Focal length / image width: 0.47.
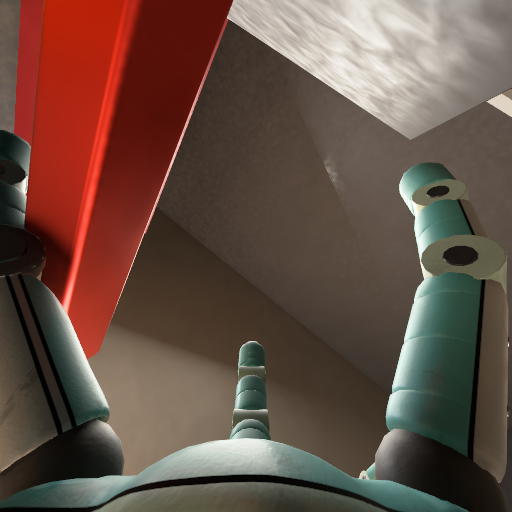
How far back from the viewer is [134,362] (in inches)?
86.21

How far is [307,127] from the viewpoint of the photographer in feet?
9.753

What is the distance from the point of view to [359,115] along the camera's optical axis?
274.7 cm

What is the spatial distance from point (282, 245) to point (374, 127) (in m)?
1.734

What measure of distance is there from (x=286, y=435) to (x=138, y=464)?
131.4cm

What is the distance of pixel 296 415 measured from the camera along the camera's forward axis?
2623 mm

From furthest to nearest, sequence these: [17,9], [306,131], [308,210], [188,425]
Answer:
[308,210]
[306,131]
[188,425]
[17,9]

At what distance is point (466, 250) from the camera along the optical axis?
0.066 m

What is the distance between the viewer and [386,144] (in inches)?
107.86

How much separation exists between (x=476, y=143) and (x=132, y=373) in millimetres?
3788

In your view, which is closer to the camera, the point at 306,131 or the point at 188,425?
the point at 188,425

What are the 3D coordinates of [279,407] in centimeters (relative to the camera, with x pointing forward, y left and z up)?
(259.1, -23.9, -153.9)

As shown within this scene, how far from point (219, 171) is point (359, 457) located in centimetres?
374.2

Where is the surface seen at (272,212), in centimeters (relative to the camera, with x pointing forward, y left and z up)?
(346.2, -22.4, 59.0)

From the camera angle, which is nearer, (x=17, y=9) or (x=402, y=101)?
(x=402, y=101)

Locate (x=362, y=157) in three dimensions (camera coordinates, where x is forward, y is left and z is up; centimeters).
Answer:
(286.1, -119.5, 110.5)

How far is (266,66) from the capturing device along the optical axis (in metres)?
2.931

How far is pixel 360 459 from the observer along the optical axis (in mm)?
2627

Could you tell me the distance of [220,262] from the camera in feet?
12.948

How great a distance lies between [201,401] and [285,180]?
102.68 inches

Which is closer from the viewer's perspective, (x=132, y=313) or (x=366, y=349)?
(x=132, y=313)

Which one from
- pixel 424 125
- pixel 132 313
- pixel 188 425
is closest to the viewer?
pixel 424 125

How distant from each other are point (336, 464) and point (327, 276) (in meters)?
2.007
